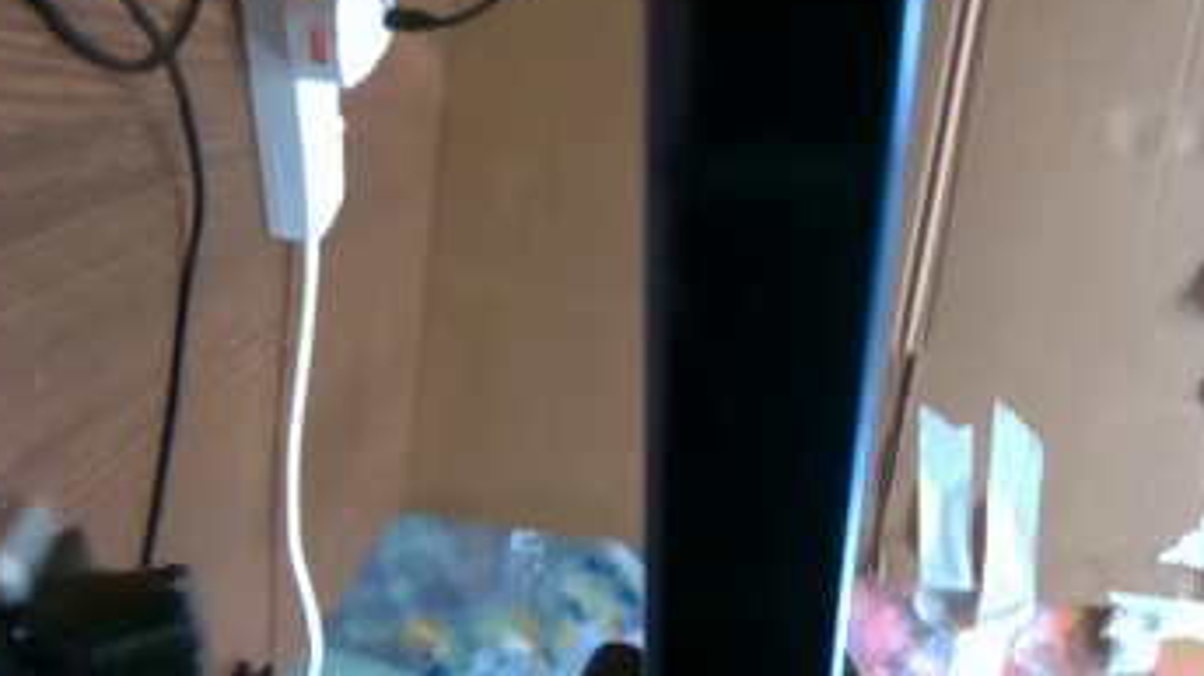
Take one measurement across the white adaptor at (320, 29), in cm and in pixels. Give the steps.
Physical span: about 6.1 cm
Opposite edges: (246, 38), (382, 23)
Span in the image = sqrt((382 - 246)^2 + (38 - 23)^2) = 137 px
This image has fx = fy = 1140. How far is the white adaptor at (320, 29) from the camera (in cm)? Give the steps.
Distance = focal length * physical span / span in the image = 1140 * 6.1 / 137 = 50.8 cm
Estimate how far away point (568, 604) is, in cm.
107.6
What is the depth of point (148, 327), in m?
0.463
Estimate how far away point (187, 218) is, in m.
0.484
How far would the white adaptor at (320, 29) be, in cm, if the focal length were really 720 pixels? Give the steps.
Distance = focal length * physical span / span in the image = 720 * 6.1 / 137 = 32.1 cm
